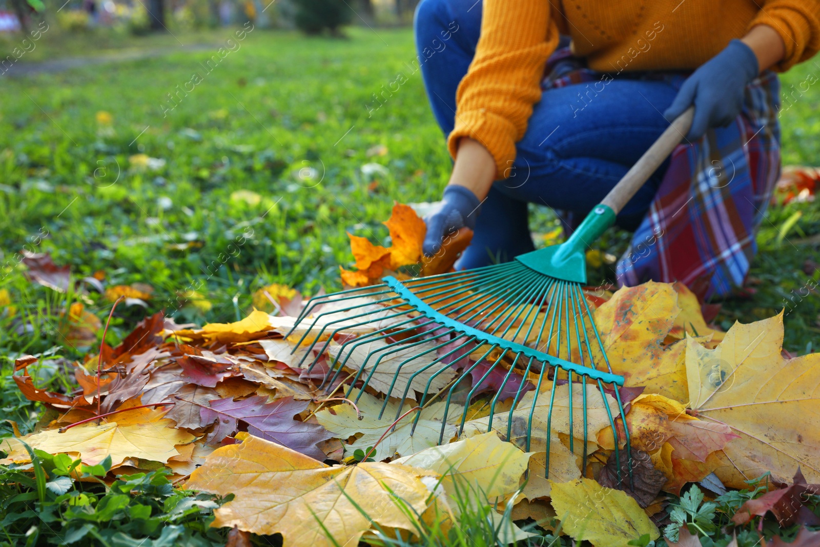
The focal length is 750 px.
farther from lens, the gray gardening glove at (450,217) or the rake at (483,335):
The gray gardening glove.
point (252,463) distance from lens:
840 millimetres.
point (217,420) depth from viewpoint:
954 millimetres.
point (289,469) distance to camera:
842 millimetres.
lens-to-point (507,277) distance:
1157 millimetres.
